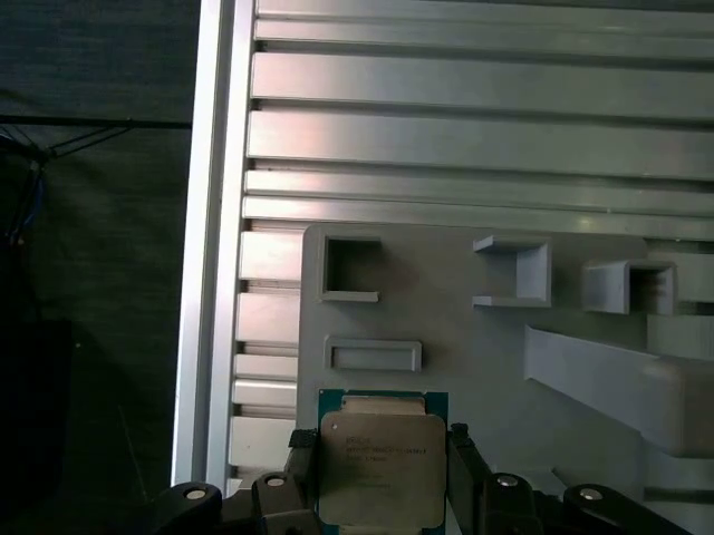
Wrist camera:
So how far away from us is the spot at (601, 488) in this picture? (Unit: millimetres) 109 millimetres
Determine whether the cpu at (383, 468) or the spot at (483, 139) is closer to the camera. the cpu at (383, 468)
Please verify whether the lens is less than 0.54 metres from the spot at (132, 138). nope
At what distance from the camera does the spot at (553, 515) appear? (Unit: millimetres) 108 millimetres
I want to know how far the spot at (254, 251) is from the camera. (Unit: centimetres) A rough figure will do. 29 centimetres
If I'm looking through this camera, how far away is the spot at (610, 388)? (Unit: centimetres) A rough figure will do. 18 centimetres
